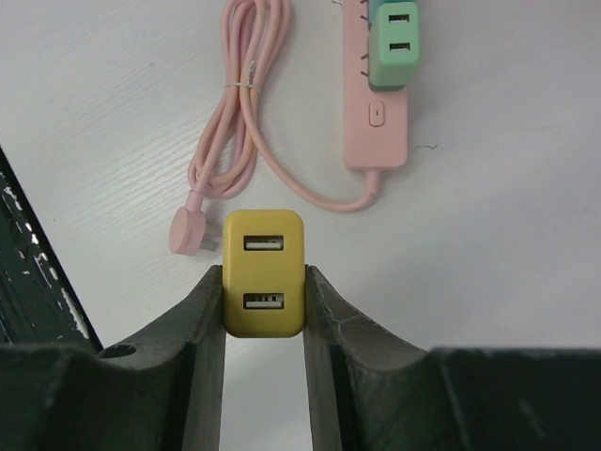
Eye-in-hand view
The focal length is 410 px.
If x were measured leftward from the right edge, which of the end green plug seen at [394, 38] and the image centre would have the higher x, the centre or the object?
the centre
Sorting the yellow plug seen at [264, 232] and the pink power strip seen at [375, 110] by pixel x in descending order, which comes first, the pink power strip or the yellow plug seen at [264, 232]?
the pink power strip
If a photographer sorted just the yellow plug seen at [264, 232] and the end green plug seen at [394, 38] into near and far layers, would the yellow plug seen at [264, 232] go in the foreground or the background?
the foreground
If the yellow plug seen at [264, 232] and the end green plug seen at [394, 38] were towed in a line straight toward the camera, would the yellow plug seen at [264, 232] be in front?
yes
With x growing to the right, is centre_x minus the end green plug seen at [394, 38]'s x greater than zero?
no
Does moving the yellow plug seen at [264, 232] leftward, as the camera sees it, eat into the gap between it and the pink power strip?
no
